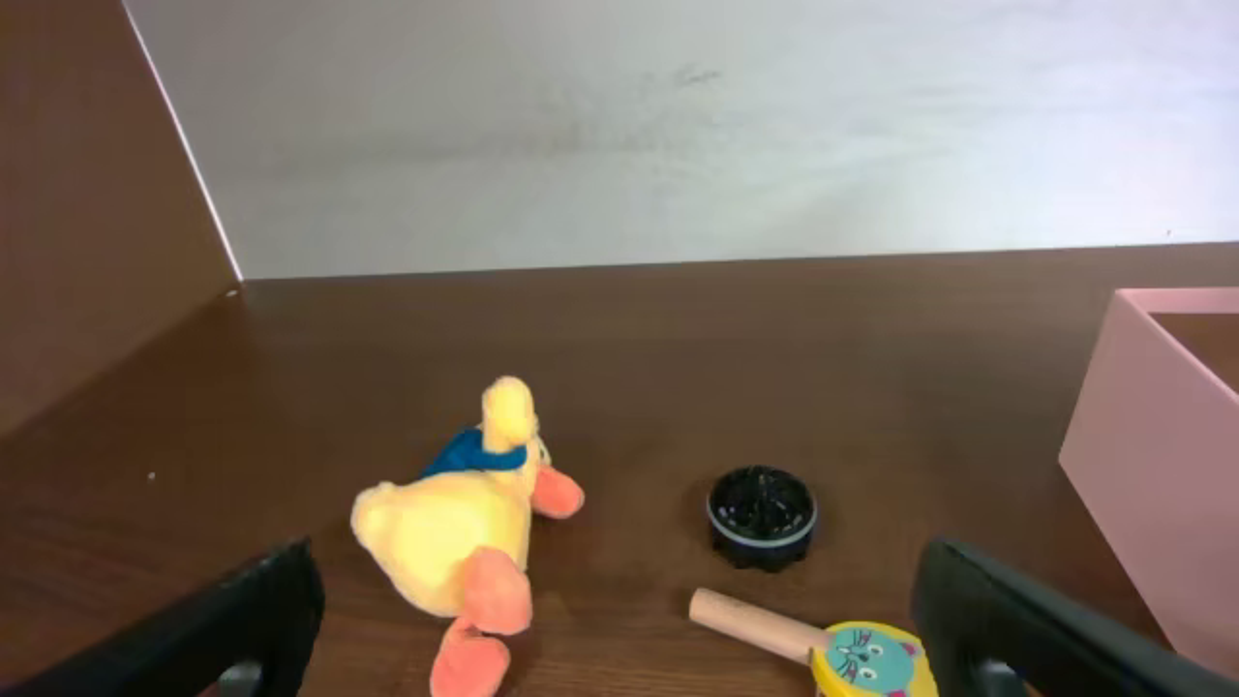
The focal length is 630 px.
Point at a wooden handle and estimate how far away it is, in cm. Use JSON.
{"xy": [781, 636], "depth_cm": 25.5}
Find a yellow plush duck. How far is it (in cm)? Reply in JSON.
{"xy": [440, 529], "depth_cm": 26.7}
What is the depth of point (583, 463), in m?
0.382
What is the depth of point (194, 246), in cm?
65.6
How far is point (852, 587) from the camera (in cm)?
28.6
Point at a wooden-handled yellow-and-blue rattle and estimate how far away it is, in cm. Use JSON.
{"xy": [866, 661], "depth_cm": 23.7}
